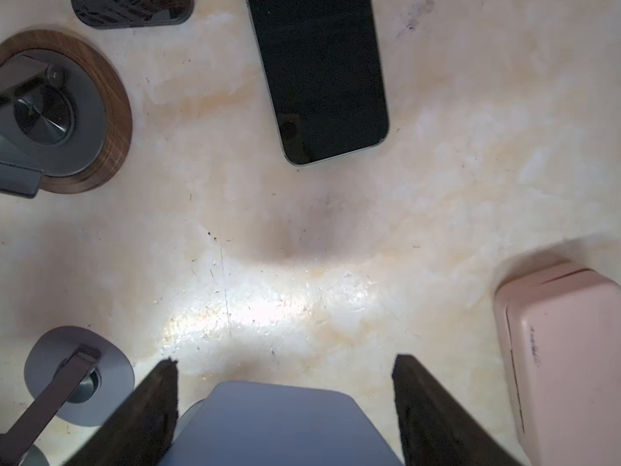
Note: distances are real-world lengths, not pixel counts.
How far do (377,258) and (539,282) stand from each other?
111mm

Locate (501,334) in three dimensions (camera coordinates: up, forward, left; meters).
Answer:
(-0.071, 0.239, -0.143)

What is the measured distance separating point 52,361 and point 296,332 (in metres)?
0.194

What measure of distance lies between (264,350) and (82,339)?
5.57 inches

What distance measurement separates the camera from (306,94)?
0.179m

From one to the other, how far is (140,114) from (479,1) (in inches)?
8.76

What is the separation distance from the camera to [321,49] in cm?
17.2

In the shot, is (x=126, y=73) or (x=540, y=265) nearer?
(x=126, y=73)

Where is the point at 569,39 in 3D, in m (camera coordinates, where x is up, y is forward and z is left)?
(0.115, 0.192, -0.162)

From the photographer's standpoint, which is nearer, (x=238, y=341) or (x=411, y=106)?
(x=411, y=106)

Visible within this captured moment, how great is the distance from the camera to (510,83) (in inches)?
7.73

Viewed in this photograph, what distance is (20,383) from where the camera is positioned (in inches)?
8.80

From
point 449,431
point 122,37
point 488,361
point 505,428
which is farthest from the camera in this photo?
point 505,428

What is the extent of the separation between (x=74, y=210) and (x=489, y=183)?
290mm

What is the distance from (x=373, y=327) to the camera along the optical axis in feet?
0.775

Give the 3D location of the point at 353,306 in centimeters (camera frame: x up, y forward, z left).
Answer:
(-5.2, 23.0, -3.1)

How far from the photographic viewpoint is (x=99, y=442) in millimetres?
61

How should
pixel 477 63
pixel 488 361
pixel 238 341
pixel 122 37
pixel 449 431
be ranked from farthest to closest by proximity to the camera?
1. pixel 488 361
2. pixel 238 341
3. pixel 477 63
4. pixel 122 37
5. pixel 449 431

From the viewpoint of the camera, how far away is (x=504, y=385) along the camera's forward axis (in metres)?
0.261

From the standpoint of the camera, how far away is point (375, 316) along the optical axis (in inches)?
9.20

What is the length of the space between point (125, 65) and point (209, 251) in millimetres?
125

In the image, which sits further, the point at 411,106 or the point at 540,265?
the point at 540,265

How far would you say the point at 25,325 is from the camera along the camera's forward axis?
0.211 meters
